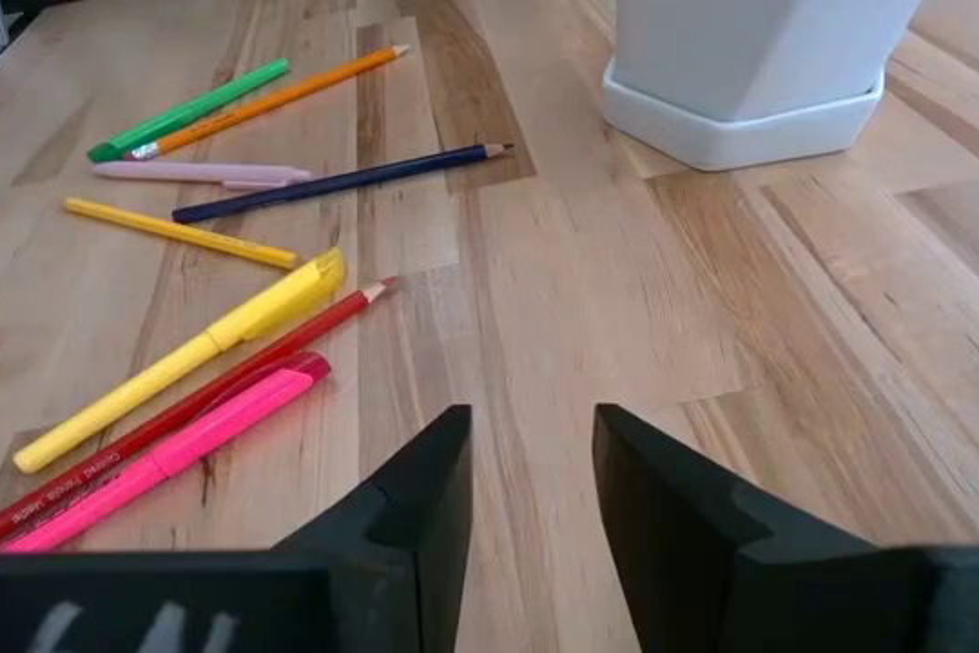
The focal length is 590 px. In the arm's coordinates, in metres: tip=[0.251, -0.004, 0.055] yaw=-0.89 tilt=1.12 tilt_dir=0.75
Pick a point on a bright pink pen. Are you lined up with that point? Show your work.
Bright pink pen: at (305, 369)
Spot straight below the gripper: (559, 572)
Gap right in the image ≈ -0.083 m
Gap up in the image ≈ 0.070 m
Image right, in the arm's axes = (cos(yaw), sin(yaw)) = (cos(-0.89), sin(-0.89)) = (0.629, -0.777)
Image up, in the arm's axes = (-sin(yaw), cos(yaw)) = (0.777, 0.629)
Move = gap right · image right + gap up · image up = -0.083 · (0.629, -0.777) + 0.070 · (0.777, 0.629) = (0.002, 0.109) m
Target = tip + move = (0.251, -0.004) + (0.002, 0.109) = (0.253, 0.105) m
Distance to move = √(0.002² + 0.109²) = 0.109 m
Lined up (within 0.02 m)? 0.109 ≥ 0.02, so no
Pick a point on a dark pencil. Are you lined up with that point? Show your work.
Dark pencil: at (459, 156)
Spot straight below the gripper: (559, 572)
Gap right in the image ≈ -0.032 m
Gap up in the image ≈ 0.199 m
Image right, in the arm's axes = (cos(yaw), sin(yaw)) = (cos(-0.89), sin(-0.89)) = (0.629, -0.777)
Image up, in the arm's axes = (-sin(yaw), cos(yaw)) = (0.777, 0.629)
Move = gap right · image right + gap up · image up = -0.032 · (0.629, -0.777) + 0.199 · (0.777, 0.629) = (0.134, 0.150) m
Target = tip + move = (0.251, -0.004) + (0.134, 0.150) = (0.385, 0.146) m
Distance to move = √(0.134² + 0.150²) = 0.201 m
Lined up (within 0.02 m)? 0.201 ≥ 0.02, so no
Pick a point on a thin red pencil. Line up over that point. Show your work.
Thin red pencil: at (24, 510)
Spot straight below the gripper: (559, 572)
Gap right in the image ≈ -0.171 m
Gap up in the image ≈ 0.024 m
Image right, in the arm's axes = (cos(yaw), sin(yaw)) = (cos(-0.89), sin(-0.89)) = (0.629, -0.777)
Image up, in the arm's axes = (-sin(yaw), cos(yaw)) = (0.777, 0.629)
Move = gap right · image right + gap up · image up = -0.171 · (0.629, -0.777) + 0.024 · (0.777, 0.629) = (-0.089, 0.148) m
Target = tip + move = (0.251, -0.004) + (-0.089, 0.148) = (0.162, 0.144) m
Distance to move = √((-0.089)² + 0.148²) = 0.173 m
Lined up before the move (within 0.02 m)? 0.173 ≥ 0.02, so no
